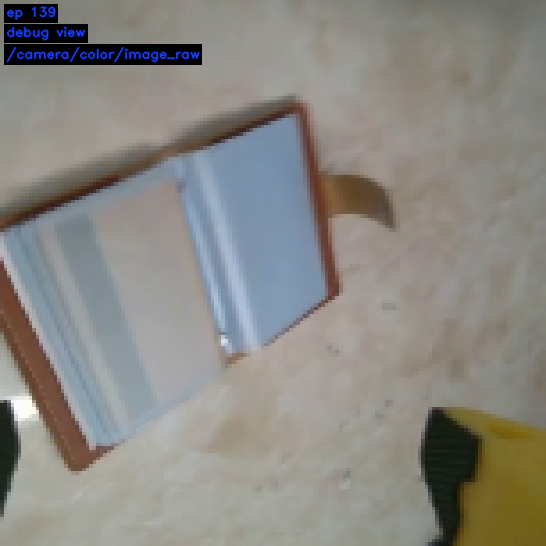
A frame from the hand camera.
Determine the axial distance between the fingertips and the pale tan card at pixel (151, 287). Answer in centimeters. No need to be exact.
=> 10 centimetres
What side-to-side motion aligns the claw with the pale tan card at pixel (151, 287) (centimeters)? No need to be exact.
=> left: 3 centimetres
